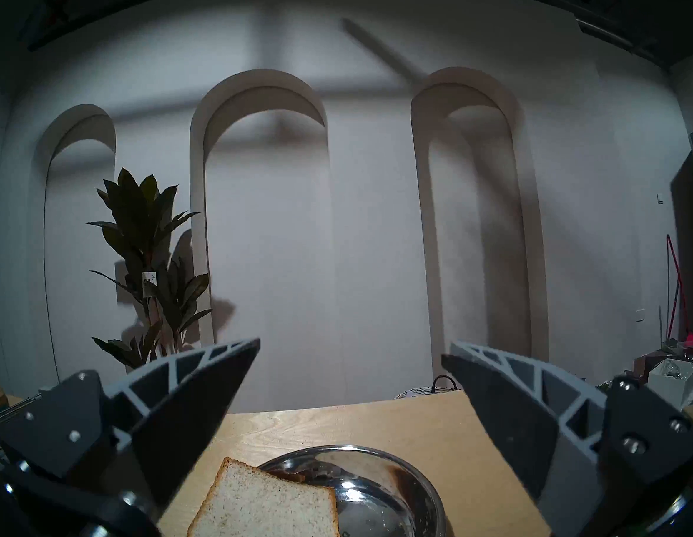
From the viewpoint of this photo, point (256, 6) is 1.56m away.
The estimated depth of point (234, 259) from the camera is 1.74m.
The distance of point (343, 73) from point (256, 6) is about 0.78m.
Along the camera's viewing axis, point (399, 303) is 1.61m out.
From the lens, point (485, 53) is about 1.65m away.
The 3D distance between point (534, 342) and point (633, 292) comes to 0.88m.
